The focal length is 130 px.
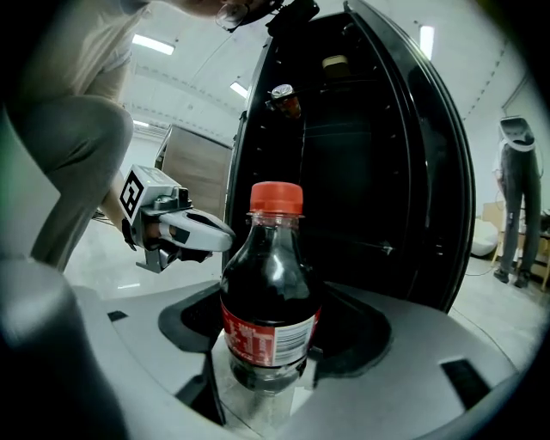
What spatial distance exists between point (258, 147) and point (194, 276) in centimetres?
51.8

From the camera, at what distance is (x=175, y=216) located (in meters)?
0.138

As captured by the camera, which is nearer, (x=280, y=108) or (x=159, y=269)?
(x=159, y=269)

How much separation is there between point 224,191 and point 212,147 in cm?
33.5

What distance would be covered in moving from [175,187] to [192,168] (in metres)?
0.751

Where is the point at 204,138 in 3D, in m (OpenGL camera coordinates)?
(-0.484, 0.540, -0.737)

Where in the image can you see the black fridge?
(369, 163)

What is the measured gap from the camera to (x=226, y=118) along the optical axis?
3212 mm

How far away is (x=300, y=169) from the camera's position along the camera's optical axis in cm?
52.2

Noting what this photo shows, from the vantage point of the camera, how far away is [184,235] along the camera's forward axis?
13.6cm

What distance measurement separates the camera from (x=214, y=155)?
0.832 meters

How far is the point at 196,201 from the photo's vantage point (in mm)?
804

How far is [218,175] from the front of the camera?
2.941ft

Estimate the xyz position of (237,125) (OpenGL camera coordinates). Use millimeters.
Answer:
(-1217, 2997, -3564)

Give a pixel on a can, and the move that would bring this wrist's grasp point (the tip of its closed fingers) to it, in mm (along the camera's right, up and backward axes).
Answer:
[281,104], offset (24, 387, -203)

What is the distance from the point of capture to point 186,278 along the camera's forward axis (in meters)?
0.421

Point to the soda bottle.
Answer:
[268,276]

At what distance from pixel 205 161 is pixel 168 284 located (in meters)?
0.767
